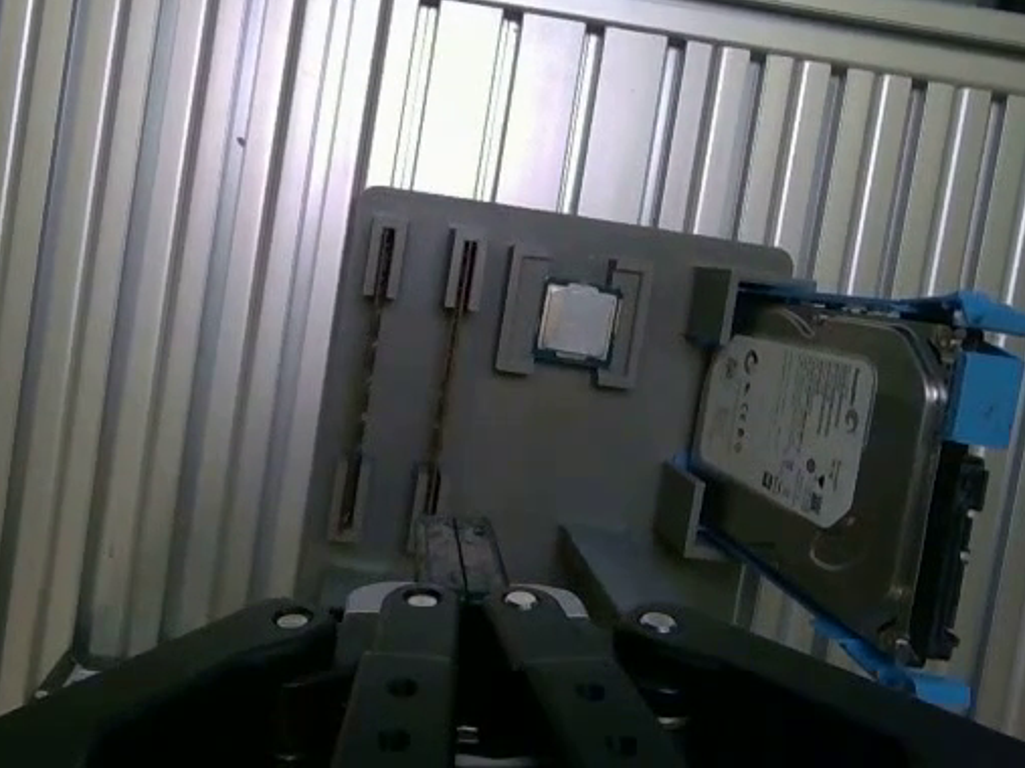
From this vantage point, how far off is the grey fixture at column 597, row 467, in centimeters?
37 centimeters
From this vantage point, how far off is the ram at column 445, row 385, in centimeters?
37 centimeters
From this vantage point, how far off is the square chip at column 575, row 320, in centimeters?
36 centimeters
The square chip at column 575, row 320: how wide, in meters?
0.03 meters
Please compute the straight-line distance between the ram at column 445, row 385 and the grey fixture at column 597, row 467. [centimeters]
8 centimeters
